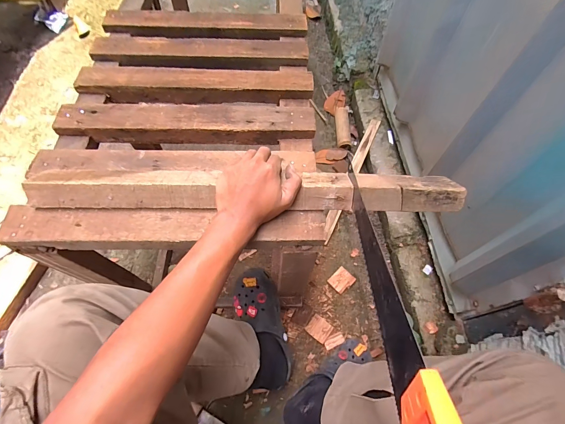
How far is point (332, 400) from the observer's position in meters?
0.58

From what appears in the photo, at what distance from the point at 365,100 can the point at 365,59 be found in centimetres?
18.5

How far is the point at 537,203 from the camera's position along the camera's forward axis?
48.3cm

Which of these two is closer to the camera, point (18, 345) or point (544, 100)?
point (18, 345)

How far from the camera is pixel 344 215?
3.101 feet

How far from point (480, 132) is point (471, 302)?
360 millimetres

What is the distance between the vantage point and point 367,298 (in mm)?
829

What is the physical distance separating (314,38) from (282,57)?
924mm

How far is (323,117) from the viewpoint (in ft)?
3.74

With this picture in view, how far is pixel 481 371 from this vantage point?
415mm

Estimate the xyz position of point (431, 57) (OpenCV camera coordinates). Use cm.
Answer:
(36.5, -37.8, 73.6)

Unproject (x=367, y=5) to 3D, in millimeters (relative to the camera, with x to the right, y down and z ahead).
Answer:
(320, -774, 1128)

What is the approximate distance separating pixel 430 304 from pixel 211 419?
23.25 inches

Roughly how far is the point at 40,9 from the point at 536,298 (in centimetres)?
206.3

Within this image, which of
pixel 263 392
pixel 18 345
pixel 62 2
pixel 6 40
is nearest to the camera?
pixel 18 345

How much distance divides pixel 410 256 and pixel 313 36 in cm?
114.8

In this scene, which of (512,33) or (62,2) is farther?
(62,2)

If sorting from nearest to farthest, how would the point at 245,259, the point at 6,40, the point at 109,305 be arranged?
the point at 109,305 → the point at 245,259 → the point at 6,40

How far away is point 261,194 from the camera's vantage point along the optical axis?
0.40m

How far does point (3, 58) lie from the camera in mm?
1265

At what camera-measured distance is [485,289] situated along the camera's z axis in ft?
2.01

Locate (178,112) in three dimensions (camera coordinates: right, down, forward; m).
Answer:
(-0.188, -0.179, 0.542)

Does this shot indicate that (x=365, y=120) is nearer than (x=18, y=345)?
No
